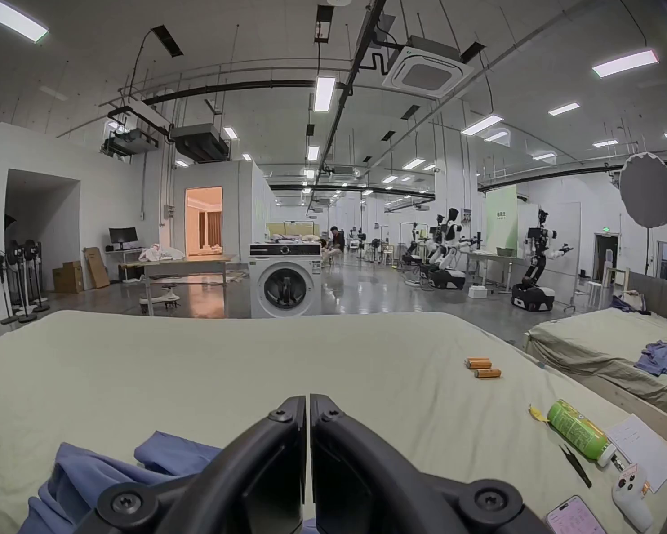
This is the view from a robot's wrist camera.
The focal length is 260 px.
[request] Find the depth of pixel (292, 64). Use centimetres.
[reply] The camera is 414.1 centimetres from pixel (292, 64).
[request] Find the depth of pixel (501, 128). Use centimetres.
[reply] The camera is 665.5 centimetres from pixel (501, 128).
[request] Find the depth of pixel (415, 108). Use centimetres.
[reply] The camera is 687.1 centimetres from pixel (415, 108).
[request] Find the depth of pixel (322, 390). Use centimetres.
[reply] The camera is 49.6 centimetres from pixel (322, 390).
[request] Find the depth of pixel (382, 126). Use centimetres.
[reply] The camera is 800.7 centimetres from pixel (382, 126).
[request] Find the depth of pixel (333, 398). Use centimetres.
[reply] The camera is 46.8 centimetres from pixel (333, 398).
